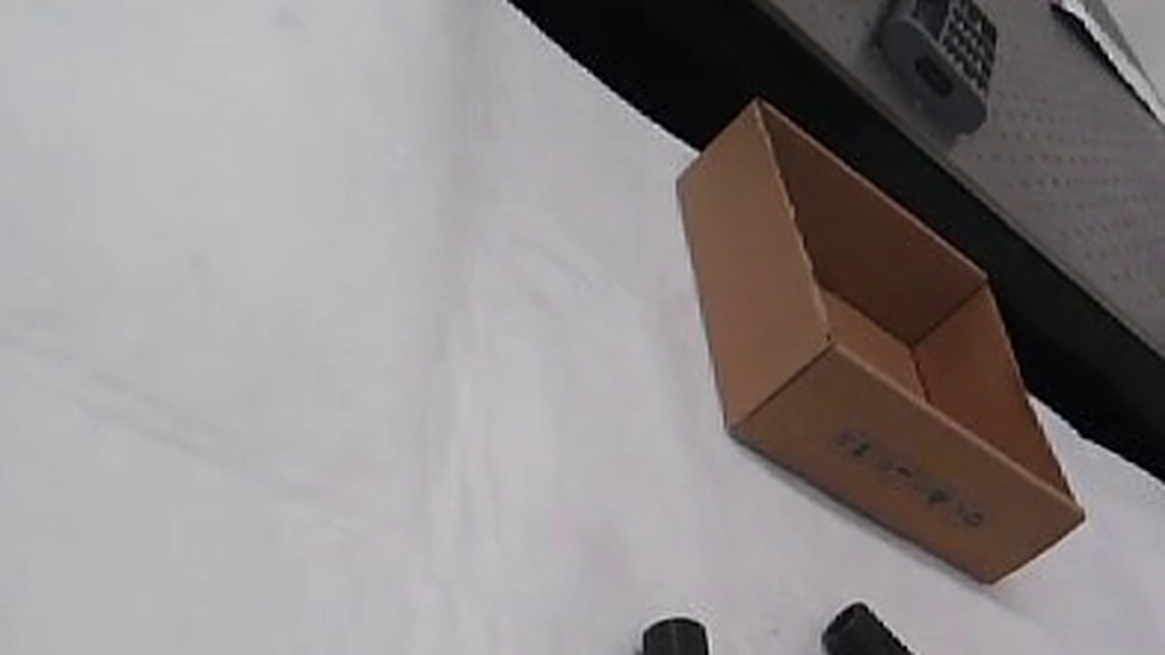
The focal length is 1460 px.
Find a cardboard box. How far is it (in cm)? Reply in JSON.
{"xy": [864, 271], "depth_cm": 62.0}
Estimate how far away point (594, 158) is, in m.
0.540
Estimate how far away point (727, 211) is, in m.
0.548
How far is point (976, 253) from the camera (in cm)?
73.2
